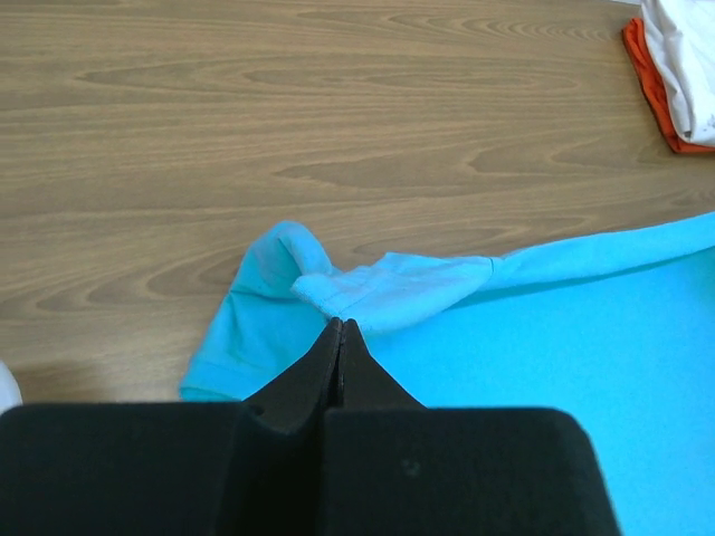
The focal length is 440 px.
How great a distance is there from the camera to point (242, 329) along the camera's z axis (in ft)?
0.982

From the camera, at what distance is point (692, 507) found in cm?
39.0

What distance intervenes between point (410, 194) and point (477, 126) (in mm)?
120

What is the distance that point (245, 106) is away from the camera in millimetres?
359

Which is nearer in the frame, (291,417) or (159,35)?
(291,417)

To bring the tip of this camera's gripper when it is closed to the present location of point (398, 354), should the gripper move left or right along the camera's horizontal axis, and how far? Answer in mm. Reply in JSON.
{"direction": "right", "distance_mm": 36}

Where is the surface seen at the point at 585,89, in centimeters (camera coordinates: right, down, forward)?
(27.1, -22.0, 52.0)

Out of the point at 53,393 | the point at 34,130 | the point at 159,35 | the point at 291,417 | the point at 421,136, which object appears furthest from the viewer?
the point at 421,136

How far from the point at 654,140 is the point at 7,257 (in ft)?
2.169

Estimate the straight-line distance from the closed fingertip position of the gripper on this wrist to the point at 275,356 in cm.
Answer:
16.5

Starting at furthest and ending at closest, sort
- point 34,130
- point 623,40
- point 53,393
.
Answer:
point 623,40
point 34,130
point 53,393

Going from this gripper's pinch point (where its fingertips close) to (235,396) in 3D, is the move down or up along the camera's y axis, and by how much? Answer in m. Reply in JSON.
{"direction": "down", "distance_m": 0.062}

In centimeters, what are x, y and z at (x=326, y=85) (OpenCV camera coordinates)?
(-3.0, -17.0, 39.3)

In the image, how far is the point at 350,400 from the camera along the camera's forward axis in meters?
0.080

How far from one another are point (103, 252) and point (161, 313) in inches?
2.20

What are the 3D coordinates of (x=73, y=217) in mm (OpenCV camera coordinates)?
(-193, -38, 290)

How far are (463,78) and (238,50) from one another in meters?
0.227

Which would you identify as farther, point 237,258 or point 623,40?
point 623,40

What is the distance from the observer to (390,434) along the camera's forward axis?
0.032 metres

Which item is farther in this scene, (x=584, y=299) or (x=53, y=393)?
(x=584, y=299)

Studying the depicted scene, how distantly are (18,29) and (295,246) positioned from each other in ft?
0.850

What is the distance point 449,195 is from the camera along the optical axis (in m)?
0.402

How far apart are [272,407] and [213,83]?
1.142 feet

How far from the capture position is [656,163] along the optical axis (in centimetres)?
52.4

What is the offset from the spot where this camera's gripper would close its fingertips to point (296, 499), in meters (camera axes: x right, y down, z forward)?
(-0.002, 0.011, -0.091)

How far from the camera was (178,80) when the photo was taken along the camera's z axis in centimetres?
34.5

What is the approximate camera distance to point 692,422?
0.422 meters
